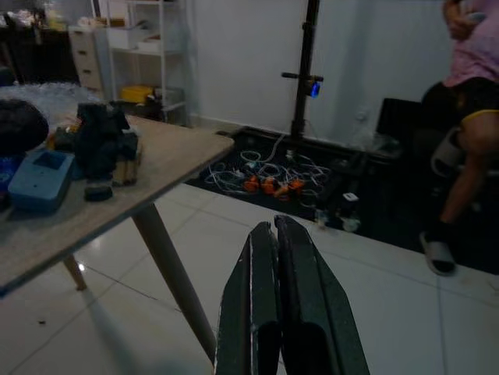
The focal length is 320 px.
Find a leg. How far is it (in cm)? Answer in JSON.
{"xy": [148, 220], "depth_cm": 54.2}
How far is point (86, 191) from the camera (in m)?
0.385
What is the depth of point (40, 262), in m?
0.297
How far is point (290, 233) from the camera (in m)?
0.089
